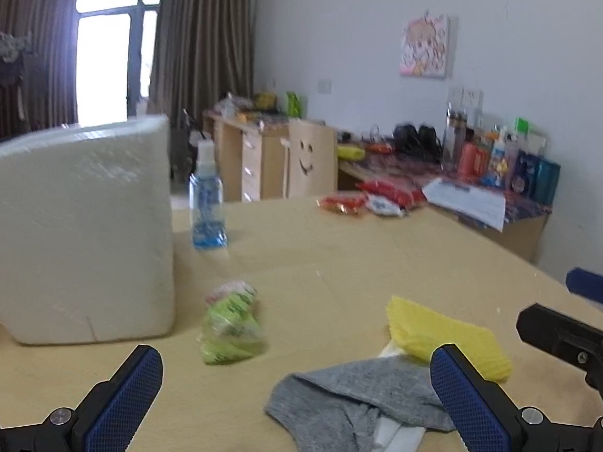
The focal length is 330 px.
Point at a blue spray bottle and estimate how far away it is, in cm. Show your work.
Position in the image: (206, 202)
Endpoints: (189, 196), (222, 192)
Apparent size = sqrt((222 - 189)**2 + (196 - 192)**2) = 33 px
Real size ~ 3.9 cm
Depth = focal length * real size / apparent size = 330 * 3.9 / 33 = 39.0 cm
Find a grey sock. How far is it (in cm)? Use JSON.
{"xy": [346, 407], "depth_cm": 18.1}
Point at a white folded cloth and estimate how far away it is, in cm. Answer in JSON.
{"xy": [396, 444], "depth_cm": 16.8}
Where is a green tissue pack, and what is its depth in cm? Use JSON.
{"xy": [233, 323], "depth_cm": 22.2}
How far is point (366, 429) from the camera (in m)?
0.165
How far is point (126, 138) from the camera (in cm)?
16.9
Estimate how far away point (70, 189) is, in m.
0.168
